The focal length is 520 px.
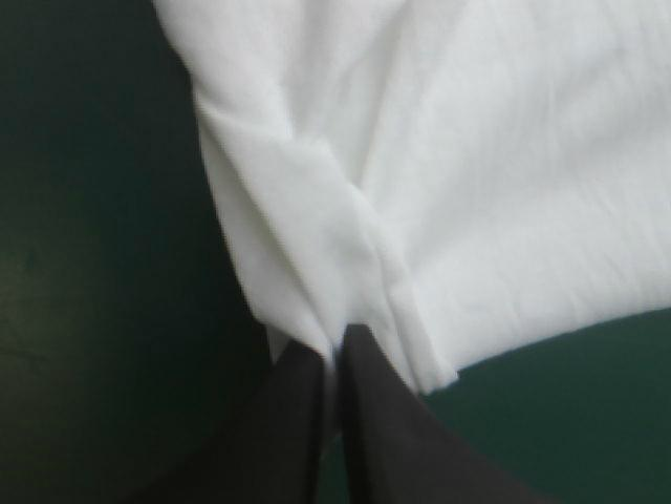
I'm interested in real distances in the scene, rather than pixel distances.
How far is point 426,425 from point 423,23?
0.300 ft

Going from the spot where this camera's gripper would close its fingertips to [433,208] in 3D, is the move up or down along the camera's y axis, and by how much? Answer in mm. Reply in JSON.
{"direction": "up", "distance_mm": 36}

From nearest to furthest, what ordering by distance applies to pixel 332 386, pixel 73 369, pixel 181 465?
pixel 181 465 → pixel 332 386 → pixel 73 369

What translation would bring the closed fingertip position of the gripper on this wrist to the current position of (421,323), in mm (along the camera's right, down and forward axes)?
(21, -7, 12)

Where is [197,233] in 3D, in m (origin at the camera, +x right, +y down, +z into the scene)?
(-0.036, 0.002, 0.140)

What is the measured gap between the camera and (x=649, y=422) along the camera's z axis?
160mm

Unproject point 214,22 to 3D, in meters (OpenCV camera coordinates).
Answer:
(-0.025, -0.044, 0.113)

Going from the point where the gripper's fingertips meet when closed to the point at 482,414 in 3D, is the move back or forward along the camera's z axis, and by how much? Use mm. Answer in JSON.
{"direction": "forward", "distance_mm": 33}

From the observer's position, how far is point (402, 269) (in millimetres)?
128

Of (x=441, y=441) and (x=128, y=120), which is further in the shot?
(x=128, y=120)

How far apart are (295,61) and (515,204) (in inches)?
2.78

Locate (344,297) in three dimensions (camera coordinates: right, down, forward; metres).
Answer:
(0.003, 0.017, 0.121)

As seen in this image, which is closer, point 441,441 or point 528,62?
point 441,441

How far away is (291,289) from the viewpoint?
11.8 cm

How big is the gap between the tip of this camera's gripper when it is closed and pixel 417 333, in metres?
0.024

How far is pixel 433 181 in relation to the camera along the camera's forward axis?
13.2 cm

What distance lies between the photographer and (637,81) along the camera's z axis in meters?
0.142

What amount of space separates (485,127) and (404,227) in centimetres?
3.3

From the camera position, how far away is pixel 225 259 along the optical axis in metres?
0.140

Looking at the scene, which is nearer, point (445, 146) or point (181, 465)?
point (181, 465)

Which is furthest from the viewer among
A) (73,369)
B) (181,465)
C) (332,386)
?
(73,369)

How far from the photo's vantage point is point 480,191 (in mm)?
138

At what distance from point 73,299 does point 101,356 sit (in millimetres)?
17

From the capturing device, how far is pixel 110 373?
0.458 feet

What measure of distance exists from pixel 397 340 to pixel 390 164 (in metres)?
0.045

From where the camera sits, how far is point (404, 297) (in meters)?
0.129
